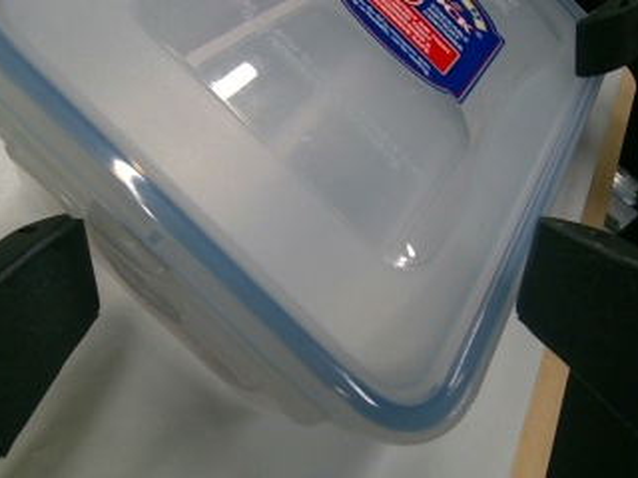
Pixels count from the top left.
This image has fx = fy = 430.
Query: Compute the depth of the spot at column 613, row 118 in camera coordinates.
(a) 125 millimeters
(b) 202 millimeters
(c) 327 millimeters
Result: c
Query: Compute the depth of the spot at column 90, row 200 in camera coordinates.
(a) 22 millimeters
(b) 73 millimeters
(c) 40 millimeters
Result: b
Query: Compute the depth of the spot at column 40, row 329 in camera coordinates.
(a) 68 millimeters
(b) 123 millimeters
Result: a
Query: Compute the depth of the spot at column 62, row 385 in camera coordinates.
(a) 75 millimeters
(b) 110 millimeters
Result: b
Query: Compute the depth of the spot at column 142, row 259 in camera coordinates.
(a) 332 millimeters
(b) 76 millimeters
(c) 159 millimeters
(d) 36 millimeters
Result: b
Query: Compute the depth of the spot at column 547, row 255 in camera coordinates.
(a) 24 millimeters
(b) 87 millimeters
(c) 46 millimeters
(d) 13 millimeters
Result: b
